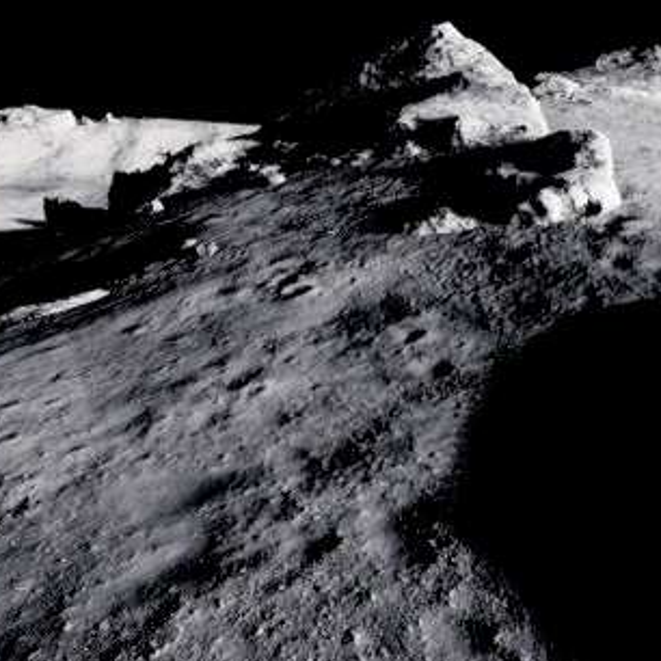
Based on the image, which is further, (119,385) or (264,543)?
(119,385)

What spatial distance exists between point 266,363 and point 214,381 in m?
1.15

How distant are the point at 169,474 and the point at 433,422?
3.85 metres

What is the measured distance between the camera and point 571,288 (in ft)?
53.1

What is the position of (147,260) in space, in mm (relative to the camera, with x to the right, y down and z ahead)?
(-6015, -2220, 22924)

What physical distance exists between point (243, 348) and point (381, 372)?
10.0ft

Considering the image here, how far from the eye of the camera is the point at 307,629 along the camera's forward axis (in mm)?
5842

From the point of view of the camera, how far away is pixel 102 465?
936 centimetres

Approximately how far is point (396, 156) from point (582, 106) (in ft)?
58.0

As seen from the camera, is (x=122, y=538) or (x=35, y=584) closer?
(x=35, y=584)

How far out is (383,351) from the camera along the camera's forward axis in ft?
43.7

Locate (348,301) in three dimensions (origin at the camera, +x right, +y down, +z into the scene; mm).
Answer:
(422, -631, 16605)

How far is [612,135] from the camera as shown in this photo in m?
36.3

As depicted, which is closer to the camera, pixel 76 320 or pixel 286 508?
pixel 286 508

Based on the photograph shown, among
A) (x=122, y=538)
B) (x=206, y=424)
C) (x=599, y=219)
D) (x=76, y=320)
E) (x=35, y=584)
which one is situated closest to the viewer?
(x=35, y=584)

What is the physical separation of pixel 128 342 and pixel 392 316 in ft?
18.9

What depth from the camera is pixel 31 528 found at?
7947mm

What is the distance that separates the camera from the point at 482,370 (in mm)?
12137

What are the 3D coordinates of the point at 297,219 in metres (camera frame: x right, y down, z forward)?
(-1.24, -3.93, 25.65)

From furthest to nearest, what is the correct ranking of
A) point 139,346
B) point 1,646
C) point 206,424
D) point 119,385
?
point 139,346
point 119,385
point 206,424
point 1,646

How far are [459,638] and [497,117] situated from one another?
34.4 m

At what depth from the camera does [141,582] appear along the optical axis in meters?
6.65

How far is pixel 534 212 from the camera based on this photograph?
71.6ft
